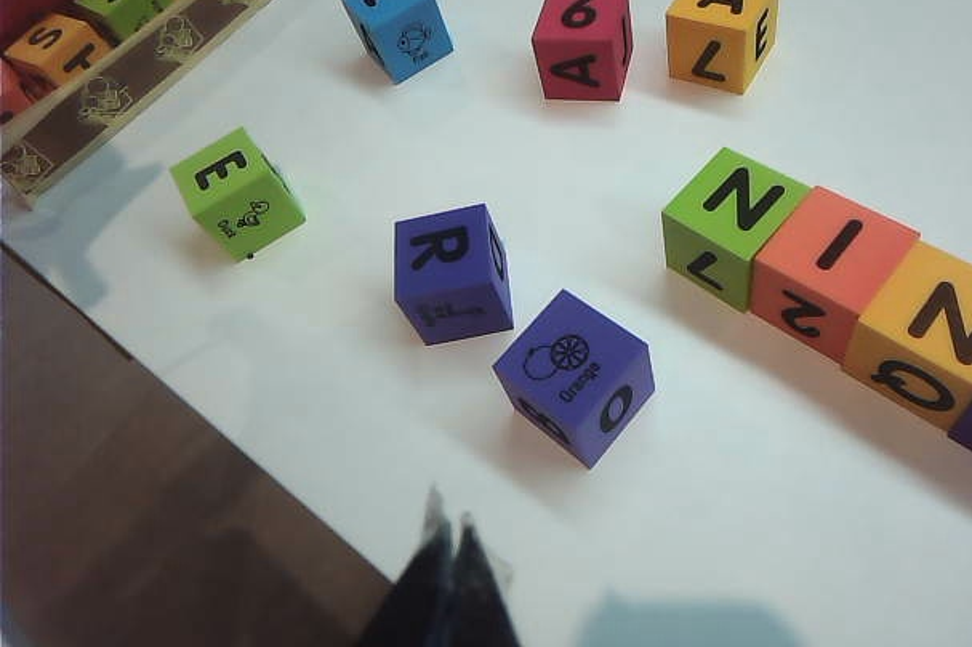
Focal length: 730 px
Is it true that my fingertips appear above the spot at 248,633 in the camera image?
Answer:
yes
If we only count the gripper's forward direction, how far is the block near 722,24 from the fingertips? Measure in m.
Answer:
0.375
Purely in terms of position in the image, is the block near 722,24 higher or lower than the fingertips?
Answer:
higher
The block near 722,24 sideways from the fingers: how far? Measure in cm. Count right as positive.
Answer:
11.9
